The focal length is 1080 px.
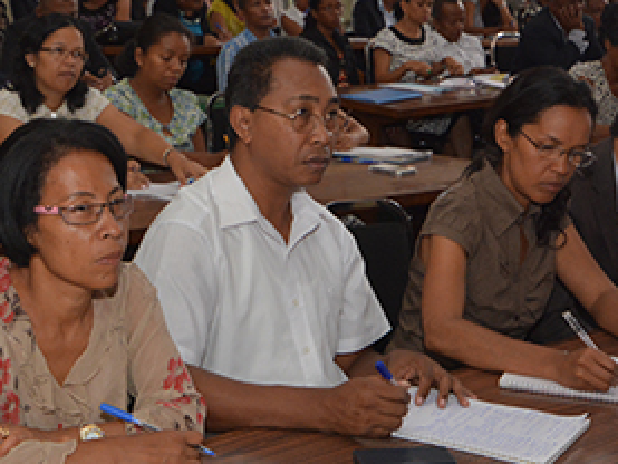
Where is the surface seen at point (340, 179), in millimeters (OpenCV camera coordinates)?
(97, -168, 3504)

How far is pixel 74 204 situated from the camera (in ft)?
4.88

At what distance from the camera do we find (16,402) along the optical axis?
1.47m

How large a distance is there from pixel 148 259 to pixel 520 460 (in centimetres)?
74

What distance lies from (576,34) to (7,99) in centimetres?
646

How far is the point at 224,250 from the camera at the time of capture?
6.39 ft

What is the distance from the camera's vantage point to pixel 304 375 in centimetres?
201

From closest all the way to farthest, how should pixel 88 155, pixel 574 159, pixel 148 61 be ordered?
pixel 88 155
pixel 574 159
pixel 148 61

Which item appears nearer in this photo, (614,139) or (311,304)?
(311,304)

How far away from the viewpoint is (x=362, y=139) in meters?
4.30

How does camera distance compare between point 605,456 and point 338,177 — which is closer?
point 605,456

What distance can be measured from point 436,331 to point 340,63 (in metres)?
5.17

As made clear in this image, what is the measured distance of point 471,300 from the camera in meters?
2.27

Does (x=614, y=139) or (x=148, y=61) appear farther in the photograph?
(x=148, y=61)

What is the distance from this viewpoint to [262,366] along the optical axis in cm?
200

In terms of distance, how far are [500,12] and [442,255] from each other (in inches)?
391

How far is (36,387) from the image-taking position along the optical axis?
1.50 meters

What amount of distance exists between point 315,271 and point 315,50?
1.39 feet

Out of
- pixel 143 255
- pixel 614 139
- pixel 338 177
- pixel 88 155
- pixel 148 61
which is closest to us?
pixel 88 155

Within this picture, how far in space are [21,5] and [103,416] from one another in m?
7.92

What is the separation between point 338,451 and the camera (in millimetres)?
1493

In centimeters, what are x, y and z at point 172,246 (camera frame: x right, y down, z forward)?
(-24, 3, 188)

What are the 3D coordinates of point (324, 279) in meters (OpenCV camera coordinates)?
(0.03, 0.09, 2.07)
